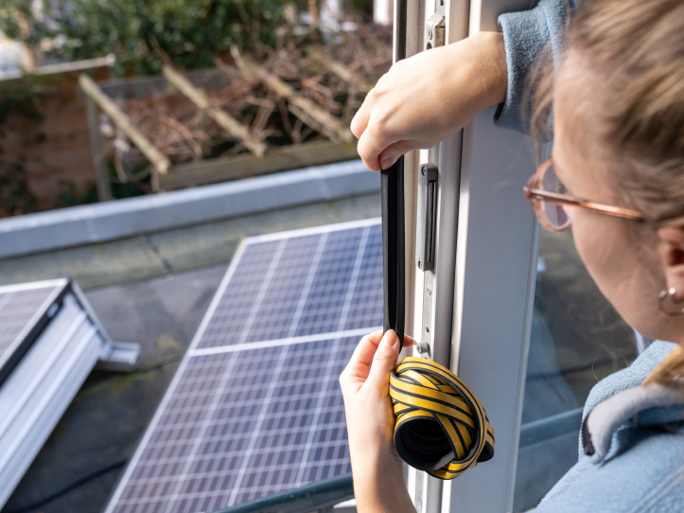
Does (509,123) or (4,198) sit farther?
(4,198)

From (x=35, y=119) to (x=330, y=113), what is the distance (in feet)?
11.9

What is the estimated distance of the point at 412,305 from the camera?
2.53ft

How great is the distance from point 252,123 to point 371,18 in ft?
8.59

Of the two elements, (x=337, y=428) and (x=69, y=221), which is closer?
(x=337, y=428)

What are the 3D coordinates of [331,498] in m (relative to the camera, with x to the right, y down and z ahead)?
(-0.02, 0.37, 0.95)

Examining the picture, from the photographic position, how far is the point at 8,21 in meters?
6.41

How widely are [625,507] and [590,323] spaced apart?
0.54 m

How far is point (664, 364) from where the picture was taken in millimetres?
473

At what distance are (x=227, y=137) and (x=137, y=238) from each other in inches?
52.2

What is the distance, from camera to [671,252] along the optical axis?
398 millimetres

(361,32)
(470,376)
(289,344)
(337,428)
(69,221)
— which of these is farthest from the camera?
(361,32)

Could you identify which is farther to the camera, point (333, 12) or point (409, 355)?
point (333, 12)

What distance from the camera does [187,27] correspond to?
5.54 m

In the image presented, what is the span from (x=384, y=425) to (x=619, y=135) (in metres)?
0.37

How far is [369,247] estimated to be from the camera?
2075mm

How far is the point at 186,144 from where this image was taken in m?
4.26

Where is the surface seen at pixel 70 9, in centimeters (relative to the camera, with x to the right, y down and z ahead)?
(-267, -243, 634)

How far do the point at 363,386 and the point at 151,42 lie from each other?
18.8 ft

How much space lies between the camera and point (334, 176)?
10.9 feet

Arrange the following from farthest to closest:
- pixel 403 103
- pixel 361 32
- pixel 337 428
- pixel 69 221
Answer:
pixel 361 32 > pixel 69 221 > pixel 337 428 > pixel 403 103

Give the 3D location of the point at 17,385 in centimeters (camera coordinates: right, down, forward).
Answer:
(-83, 33, 165)

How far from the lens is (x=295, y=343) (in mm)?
1819
